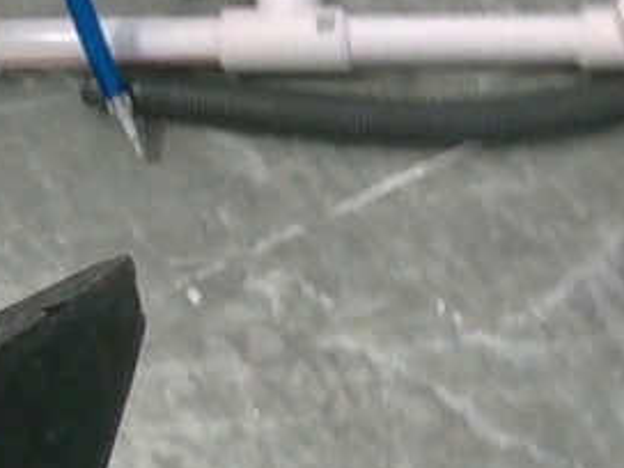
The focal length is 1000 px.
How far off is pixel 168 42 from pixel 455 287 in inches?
7.77

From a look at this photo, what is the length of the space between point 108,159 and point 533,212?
22.4cm

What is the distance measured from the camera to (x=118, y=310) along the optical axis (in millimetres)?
151

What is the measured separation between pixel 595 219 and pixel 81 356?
1.298 ft

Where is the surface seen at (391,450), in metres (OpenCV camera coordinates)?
(0.038, 0.100, 0.468)

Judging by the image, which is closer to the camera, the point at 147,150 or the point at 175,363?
the point at 175,363

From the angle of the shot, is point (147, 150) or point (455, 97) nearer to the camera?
point (455, 97)

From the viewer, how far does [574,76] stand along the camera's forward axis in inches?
20.33

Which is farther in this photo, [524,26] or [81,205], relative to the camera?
[81,205]

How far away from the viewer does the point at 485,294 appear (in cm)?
48.7

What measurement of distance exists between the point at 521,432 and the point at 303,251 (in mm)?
140

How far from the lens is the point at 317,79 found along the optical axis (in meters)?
0.539

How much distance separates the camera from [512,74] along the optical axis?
524mm

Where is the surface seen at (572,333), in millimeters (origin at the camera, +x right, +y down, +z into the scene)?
(126, 48, 473)

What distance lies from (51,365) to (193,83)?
41.0 centimetres

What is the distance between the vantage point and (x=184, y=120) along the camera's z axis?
0.535m

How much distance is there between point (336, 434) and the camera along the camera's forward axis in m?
0.475

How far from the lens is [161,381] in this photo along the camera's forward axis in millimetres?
497

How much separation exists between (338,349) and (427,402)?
0.165 feet

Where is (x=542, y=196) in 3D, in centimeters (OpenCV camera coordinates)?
(11.8, -1.9, 50.0)

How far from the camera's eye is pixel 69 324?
0.434 ft
